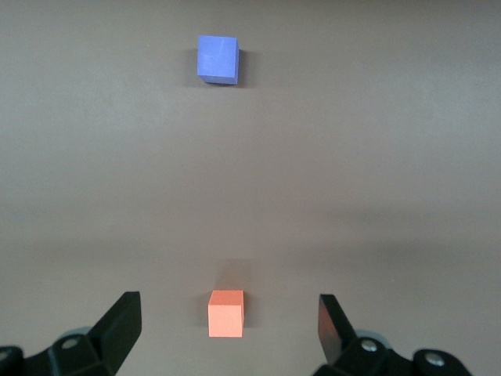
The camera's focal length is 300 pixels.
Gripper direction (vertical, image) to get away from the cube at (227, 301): up.
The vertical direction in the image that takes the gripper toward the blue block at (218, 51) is up.
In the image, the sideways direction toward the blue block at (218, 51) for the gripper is left.
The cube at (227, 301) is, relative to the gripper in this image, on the left.
